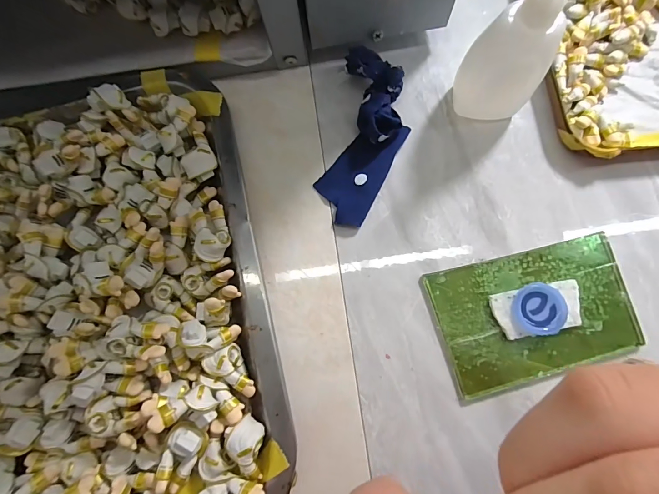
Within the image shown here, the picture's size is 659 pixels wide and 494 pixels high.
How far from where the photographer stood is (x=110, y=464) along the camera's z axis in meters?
0.178

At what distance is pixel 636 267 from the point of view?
197mm

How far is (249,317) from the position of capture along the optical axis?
0.620 ft

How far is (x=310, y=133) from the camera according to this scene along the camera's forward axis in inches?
8.87

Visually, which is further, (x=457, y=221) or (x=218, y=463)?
(x=457, y=221)

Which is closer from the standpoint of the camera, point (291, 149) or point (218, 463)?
point (218, 463)

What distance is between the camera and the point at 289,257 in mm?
211

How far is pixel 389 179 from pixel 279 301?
0.325 ft

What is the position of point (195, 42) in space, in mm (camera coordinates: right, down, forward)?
(-82, -126, 214)

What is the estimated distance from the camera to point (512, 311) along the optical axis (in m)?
0.190

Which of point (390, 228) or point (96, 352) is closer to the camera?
point (96, 352)

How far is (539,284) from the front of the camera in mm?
192

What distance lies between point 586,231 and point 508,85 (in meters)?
0.095

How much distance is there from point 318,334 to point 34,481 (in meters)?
0.147

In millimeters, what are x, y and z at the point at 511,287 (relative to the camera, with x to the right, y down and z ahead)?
(102, 22, 195)

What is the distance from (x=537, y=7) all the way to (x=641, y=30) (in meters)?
0.124

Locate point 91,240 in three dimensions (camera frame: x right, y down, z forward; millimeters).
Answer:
(-135, -4, 201)

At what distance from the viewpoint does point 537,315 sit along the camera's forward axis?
0.619 feet

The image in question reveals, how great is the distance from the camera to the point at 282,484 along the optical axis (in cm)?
17.2

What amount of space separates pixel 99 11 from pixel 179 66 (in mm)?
65

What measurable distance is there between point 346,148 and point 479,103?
83 mm
